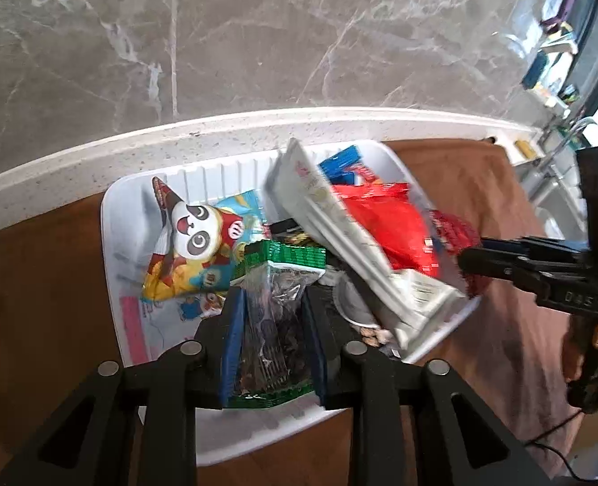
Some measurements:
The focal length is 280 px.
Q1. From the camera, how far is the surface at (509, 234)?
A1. 35.6 cm

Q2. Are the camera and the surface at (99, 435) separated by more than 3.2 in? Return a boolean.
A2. false

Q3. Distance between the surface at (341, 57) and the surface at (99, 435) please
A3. 28.4 cm

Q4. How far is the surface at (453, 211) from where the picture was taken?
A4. 33.0 cm

